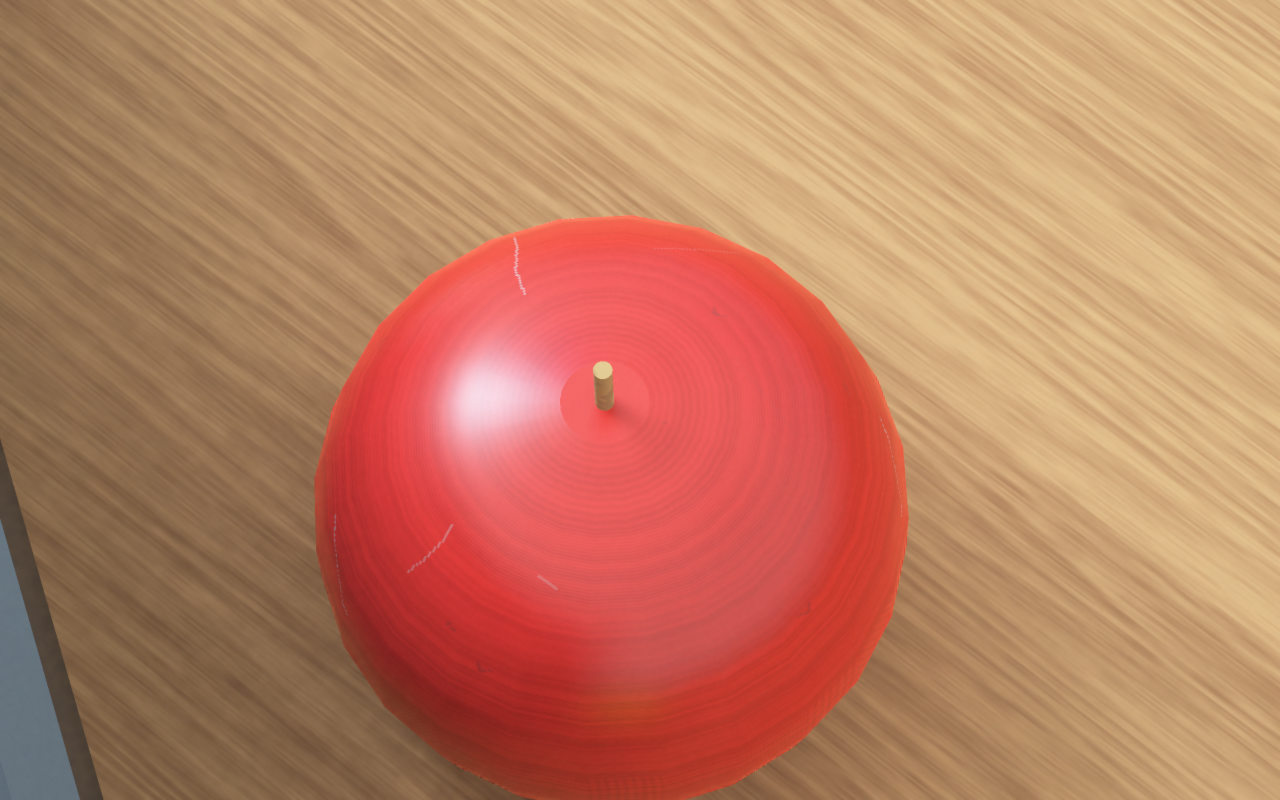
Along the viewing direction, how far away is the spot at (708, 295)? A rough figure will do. 26 inches
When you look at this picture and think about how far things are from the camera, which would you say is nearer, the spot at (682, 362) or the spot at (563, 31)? the spot at (682, 362)
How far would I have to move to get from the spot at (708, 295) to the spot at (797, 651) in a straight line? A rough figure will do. 2 inches
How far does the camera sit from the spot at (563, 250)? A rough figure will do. 26 inches
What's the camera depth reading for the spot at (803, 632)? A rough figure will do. 26 inches
